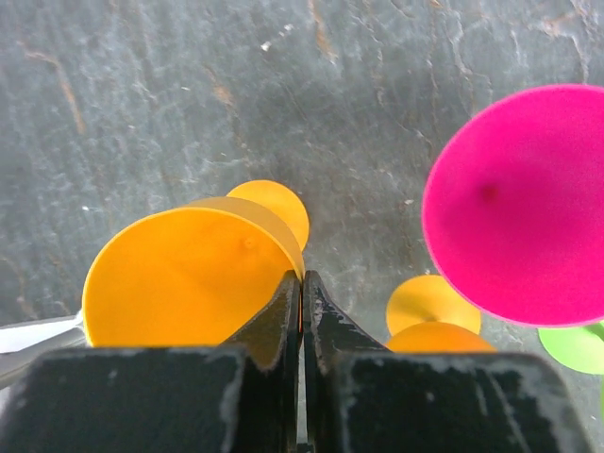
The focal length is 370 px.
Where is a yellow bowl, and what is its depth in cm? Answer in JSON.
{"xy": [183, 276], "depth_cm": 17.7}
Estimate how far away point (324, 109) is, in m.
0.31
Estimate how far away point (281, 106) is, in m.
0.32
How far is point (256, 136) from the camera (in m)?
0.33
